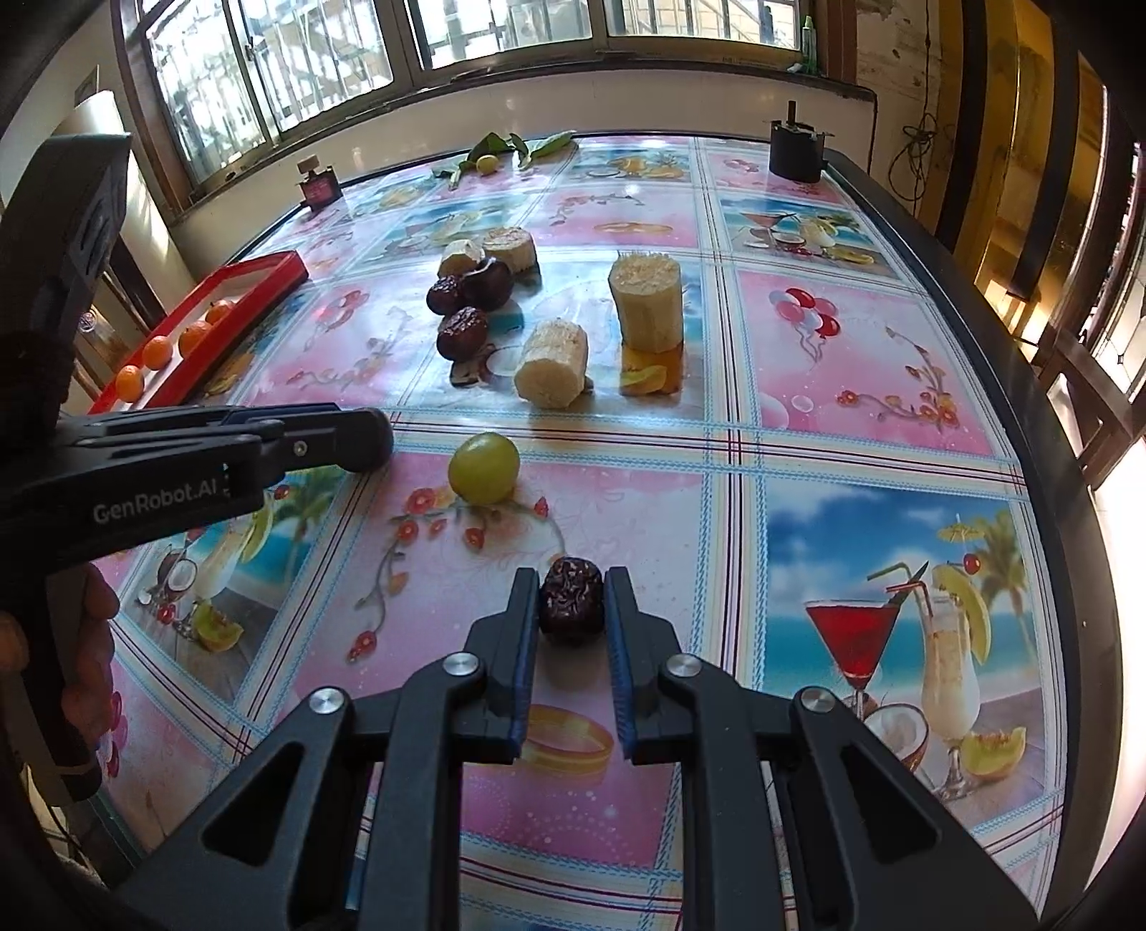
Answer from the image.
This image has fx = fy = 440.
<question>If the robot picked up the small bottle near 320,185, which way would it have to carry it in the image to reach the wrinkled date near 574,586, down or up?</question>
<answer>Down</answer>
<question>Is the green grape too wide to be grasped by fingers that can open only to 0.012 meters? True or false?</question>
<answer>True</answer>
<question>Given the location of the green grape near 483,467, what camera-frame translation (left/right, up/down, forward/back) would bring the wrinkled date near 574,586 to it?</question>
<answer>0.028 meters to the left, 0.032 meters up, 0.023 meters forward</answer>
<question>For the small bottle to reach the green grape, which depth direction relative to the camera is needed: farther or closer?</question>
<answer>Closer</answer>
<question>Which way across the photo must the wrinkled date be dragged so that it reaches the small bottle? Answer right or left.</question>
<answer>Left</answer>
